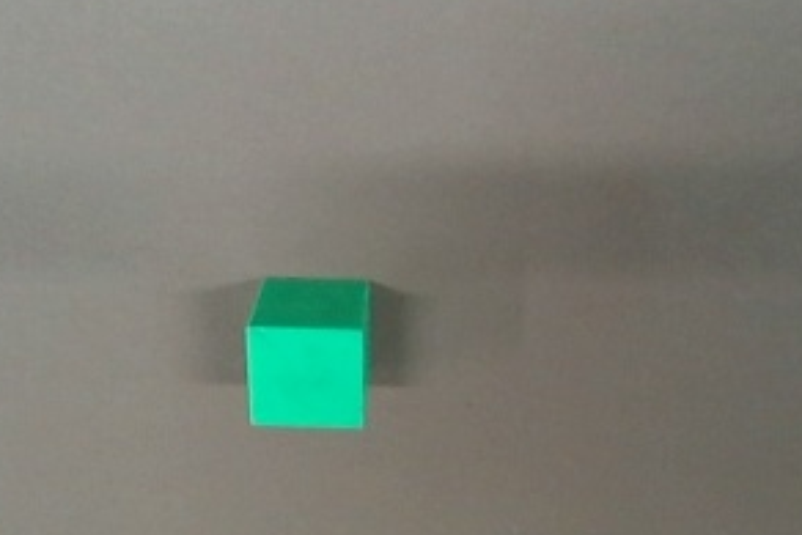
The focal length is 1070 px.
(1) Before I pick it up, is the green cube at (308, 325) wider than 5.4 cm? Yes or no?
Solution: No
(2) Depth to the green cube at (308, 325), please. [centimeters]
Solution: Around 31.0 cm
